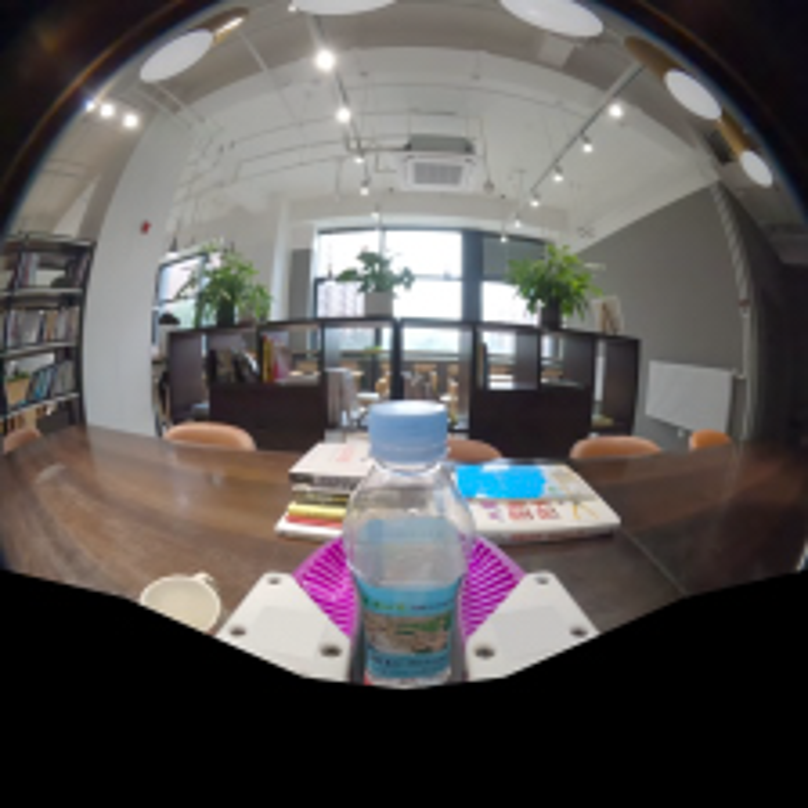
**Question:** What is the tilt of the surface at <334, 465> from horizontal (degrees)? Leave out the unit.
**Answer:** 3

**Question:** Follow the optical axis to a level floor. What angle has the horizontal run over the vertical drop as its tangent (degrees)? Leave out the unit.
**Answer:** 80

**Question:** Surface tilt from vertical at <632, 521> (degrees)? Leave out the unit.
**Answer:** 90

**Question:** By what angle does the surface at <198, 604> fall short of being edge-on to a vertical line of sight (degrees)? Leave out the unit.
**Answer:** 79

